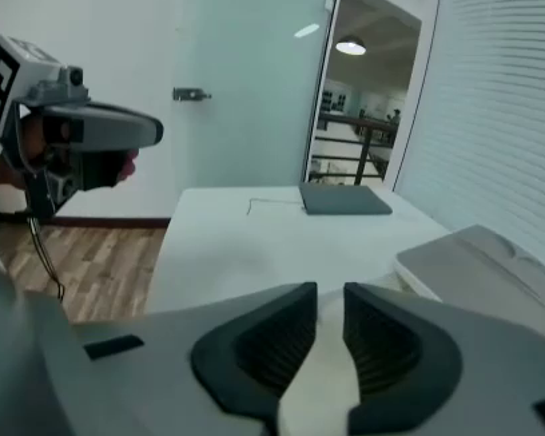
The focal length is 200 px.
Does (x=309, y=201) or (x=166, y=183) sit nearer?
(x=309, y=201)

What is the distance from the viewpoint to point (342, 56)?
2.04 metres

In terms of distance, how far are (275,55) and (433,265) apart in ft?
4.32

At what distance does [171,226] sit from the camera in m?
0.36

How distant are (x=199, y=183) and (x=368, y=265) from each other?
50.30 inches

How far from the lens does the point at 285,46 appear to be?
96.7 cm

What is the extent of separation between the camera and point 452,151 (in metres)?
0.35

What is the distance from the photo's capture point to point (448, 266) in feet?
0.59

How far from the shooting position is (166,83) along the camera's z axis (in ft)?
3.24

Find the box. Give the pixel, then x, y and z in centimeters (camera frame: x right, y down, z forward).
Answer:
(485, 268), at (26.3, 7.9, 16.8)

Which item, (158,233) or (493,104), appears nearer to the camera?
(493,104)

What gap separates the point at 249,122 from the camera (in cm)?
120.2

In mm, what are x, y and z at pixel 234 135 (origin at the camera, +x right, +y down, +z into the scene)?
(-256, -506, 1232)

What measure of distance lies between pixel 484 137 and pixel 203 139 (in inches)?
52.61

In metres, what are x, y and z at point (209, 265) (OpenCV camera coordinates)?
(-0.091, 0.067, 0.295)

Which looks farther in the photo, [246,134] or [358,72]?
[358,72]

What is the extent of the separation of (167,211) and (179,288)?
1321mm

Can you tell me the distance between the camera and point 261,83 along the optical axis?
1.08 meters
